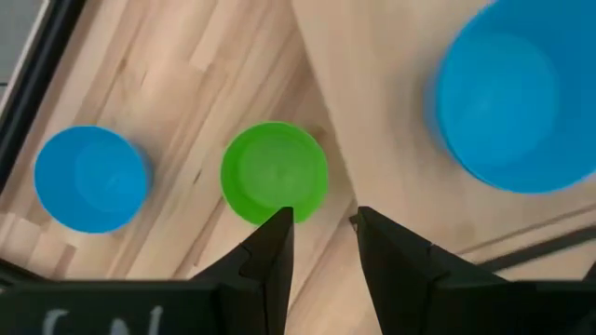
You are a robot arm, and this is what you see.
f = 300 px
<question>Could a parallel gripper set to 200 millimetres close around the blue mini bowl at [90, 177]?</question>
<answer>yes</answer>
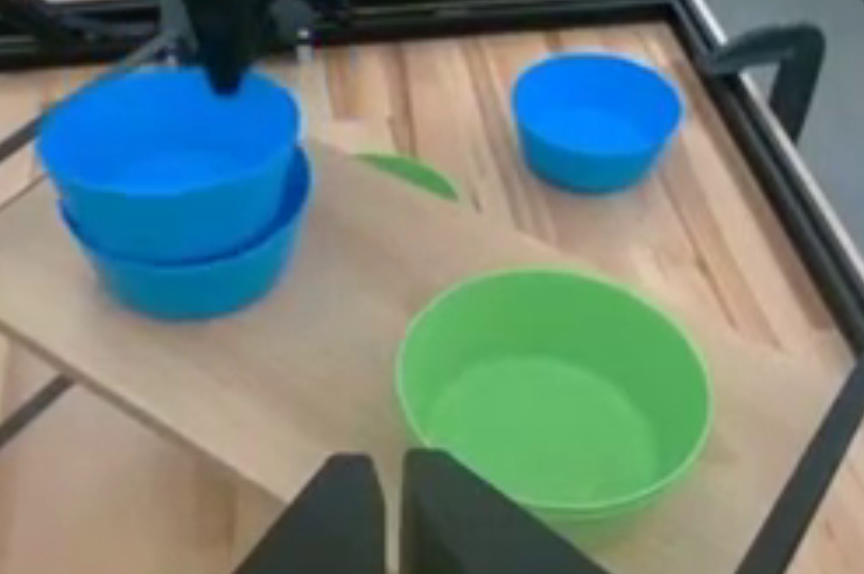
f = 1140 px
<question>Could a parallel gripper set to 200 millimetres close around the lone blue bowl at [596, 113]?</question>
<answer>yes</answer>
